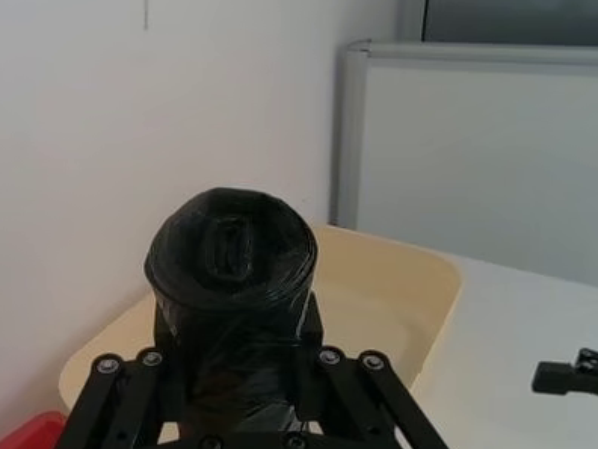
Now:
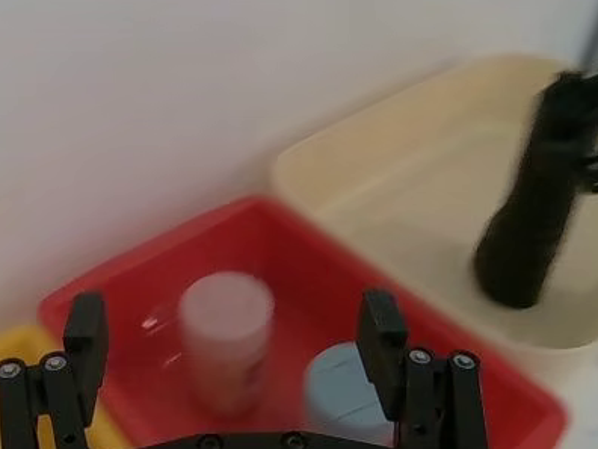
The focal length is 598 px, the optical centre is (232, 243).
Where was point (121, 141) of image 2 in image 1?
out of view
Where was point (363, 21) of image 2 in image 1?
[169, 195]
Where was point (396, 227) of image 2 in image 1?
hidden
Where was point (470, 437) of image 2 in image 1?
on the gripper
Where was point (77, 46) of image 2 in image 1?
out of view
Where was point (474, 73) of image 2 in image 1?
hidden
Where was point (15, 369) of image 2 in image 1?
on the gripper
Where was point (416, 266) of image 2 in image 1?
hidden
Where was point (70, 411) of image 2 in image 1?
on the gripper
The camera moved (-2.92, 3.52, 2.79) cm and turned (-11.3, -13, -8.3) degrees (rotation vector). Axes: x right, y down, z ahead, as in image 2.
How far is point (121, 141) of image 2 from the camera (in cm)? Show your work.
Same point in image 1: out of view, so can't triangulate
Depth ≈ 37.4 cm
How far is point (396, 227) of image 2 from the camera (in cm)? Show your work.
Same point in image 1: hidden, so can't triangulate
Depth ≈ 52.2 cm
